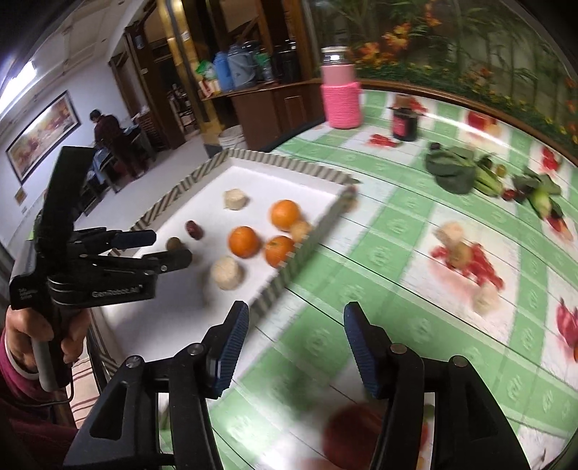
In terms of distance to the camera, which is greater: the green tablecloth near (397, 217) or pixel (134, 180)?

Pixel (134, 180)

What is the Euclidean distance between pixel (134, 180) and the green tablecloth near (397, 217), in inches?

Approx. 145.2 inches

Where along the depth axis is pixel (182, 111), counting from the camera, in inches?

Approx. 132.6 inches

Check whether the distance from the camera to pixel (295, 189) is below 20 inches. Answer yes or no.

Yes

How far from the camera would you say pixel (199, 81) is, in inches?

Approx. 54.5 inches

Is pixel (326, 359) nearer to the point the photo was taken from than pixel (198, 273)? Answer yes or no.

Yes

